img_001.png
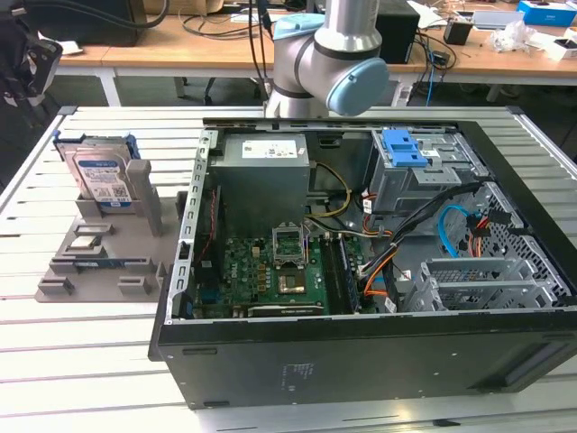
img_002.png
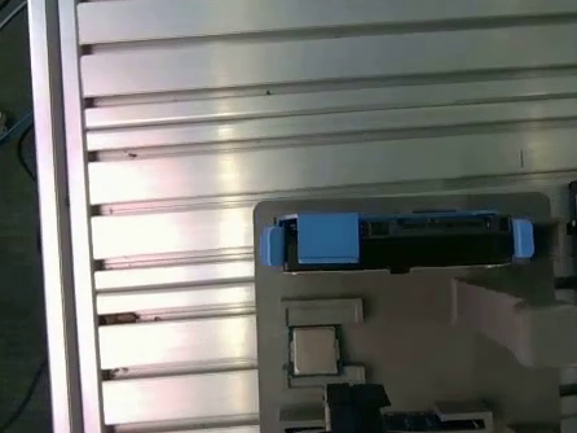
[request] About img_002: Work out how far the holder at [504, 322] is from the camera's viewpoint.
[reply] 0.259 metres
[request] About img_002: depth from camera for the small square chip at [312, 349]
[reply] 0.359 metres
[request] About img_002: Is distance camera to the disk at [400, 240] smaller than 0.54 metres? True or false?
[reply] true
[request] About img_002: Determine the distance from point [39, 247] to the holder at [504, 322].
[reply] 1.209 metres
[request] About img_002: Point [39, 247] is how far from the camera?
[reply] 1.246 metres
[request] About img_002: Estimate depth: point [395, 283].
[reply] 0.366 metres
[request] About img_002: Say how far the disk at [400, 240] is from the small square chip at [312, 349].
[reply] 0.163 metres
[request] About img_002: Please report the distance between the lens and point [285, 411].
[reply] 0.362 metres
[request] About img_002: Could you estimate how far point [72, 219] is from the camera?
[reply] 0.385 metres
